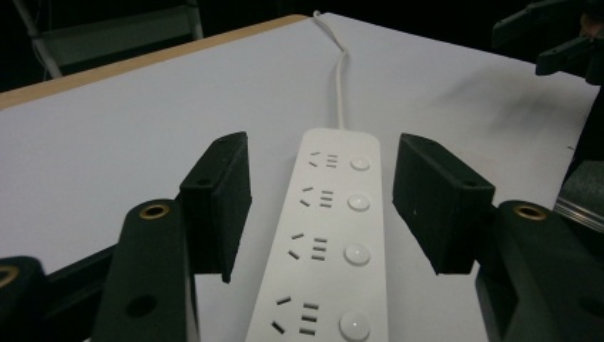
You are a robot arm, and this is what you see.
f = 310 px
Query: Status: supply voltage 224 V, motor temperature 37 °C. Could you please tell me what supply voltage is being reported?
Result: The reported supply voltage is 224 V.
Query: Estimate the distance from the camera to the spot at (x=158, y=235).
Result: 6.6 cm.
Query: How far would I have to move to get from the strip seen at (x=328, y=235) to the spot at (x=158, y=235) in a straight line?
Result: 13.8 cm.
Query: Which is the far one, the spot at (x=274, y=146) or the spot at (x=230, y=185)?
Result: The spot at (x=274, y=146).
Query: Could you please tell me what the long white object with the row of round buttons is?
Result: It is a power strip with several sockets, each with a button beside it.
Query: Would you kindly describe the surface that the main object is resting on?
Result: It is resting on a plain, pale tabletop with a light wood-coloured edge visible at the back left.
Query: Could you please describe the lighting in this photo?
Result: The lighting is rather dim, with a dark background and dull, greyish tones overall.
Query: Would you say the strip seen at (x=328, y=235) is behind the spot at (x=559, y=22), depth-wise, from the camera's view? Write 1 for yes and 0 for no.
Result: 0
